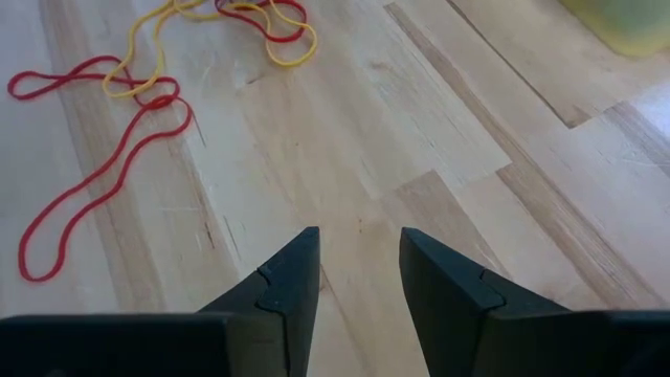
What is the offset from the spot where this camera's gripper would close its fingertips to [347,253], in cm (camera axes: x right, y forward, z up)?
(-0.3, 8.8, -2.0)

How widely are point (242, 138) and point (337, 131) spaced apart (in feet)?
0.213

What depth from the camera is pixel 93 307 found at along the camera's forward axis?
0.199 m

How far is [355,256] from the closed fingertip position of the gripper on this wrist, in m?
0.090

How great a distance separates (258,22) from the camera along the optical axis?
0.272 meters

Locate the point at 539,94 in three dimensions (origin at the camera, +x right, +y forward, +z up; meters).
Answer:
(0.136, 0.224, 0.061)

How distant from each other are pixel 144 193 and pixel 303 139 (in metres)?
0.110

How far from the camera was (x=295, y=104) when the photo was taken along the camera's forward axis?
0.785 feet

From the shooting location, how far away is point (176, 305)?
7.68 inches

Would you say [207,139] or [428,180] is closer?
[428,180]

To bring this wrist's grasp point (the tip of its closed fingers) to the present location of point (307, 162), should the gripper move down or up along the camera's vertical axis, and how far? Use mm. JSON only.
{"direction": "up", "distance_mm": 34}

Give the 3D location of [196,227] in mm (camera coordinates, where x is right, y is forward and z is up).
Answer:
(-85, 212, -25)

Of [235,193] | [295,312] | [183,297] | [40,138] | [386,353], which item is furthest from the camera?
[40,138]

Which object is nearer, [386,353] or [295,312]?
[295,312]

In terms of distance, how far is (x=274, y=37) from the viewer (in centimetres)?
26.4

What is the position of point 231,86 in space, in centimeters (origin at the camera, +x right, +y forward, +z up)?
(-7.5, 25.0, 7.4)

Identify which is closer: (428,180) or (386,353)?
(386,353)

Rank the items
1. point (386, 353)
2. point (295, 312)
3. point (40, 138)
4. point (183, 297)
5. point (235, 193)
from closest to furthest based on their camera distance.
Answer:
point (295, 312)
point (386, 353)
point (183, 297)
point (235, 193)
point (40, 138)

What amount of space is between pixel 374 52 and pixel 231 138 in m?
0.120

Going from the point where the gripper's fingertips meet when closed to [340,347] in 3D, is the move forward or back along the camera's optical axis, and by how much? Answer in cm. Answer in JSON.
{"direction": "forward", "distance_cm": 7.0}

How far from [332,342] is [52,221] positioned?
0.647 ft

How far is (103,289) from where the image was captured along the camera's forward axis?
0.663 ft

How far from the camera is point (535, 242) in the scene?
190 millimetres

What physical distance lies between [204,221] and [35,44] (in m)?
0.234

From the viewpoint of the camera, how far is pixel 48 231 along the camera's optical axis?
21.9 centimetres

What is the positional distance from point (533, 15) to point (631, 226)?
0.162m

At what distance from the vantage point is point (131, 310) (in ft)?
0.643
